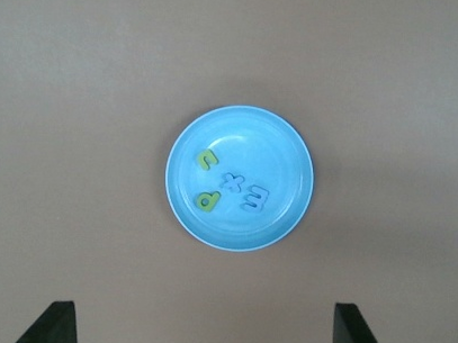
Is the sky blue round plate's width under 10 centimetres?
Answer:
No.
